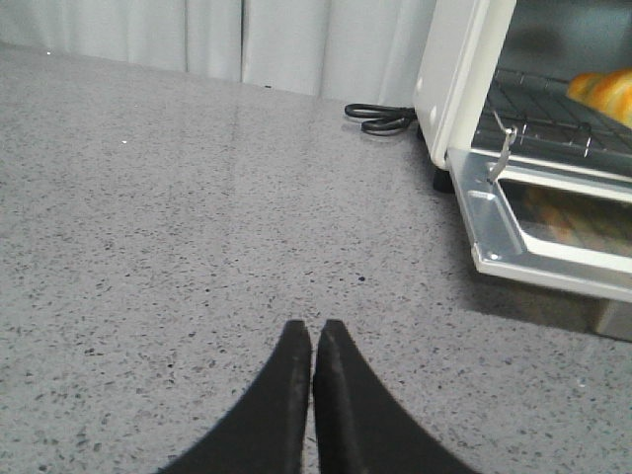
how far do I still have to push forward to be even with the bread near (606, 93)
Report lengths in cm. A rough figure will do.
29cm
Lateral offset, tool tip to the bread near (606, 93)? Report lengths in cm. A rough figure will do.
23cm to the right
